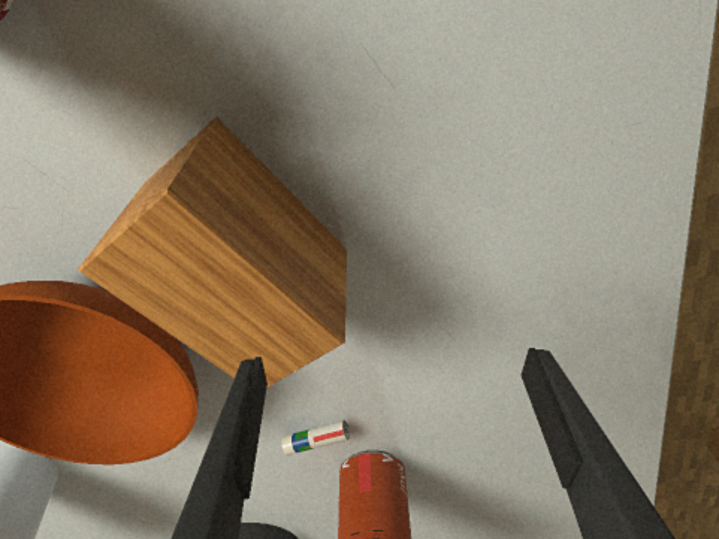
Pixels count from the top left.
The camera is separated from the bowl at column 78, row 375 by 31 centimeters.
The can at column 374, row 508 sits 33 centimeters from the camera.
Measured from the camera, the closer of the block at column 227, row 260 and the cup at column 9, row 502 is the block.
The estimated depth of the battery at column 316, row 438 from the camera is 35 centimeters.
